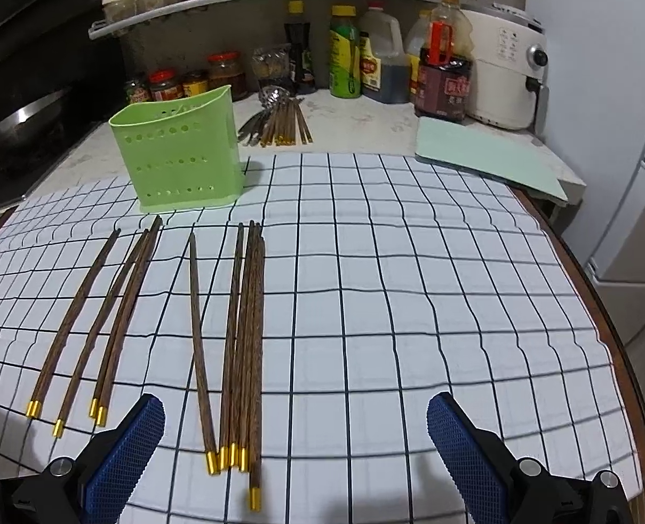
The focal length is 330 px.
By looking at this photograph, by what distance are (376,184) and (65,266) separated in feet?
1.349

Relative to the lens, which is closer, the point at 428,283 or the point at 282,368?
the point at 282,368

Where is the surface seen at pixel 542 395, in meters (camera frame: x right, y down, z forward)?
(0.185, 0.101, 0.210)

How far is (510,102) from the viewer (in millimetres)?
589

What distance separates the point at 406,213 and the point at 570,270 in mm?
221

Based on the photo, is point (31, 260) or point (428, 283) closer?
point (428, 283)

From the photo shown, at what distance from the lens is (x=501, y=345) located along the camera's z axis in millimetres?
245

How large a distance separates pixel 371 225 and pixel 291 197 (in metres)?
0.105

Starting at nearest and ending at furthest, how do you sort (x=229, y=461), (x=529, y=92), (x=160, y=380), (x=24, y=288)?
(x=229, y=461), (x=160, y=380), (x=24, y=288), (x=529, y=92)

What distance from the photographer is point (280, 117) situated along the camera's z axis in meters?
0.595

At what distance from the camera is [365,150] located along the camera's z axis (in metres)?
0.500

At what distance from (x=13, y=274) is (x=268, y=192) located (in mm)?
385

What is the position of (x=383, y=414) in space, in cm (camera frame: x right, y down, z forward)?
(4.4, 10.4, 20.6)

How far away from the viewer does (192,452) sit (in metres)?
0.182

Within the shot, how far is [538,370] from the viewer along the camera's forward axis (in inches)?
8.91

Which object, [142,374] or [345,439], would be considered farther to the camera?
[142,374]

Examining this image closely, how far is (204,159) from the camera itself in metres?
0.347

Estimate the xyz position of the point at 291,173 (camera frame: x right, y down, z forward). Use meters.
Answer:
(-0.040, -0.121, 0.438)

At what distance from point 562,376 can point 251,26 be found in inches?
34.90

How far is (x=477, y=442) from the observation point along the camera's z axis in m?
0.073

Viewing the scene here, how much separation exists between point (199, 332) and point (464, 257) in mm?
269

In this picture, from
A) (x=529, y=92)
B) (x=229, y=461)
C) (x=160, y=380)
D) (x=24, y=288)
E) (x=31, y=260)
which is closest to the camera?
(x=229, y=461)

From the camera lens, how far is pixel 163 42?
644 millimetres
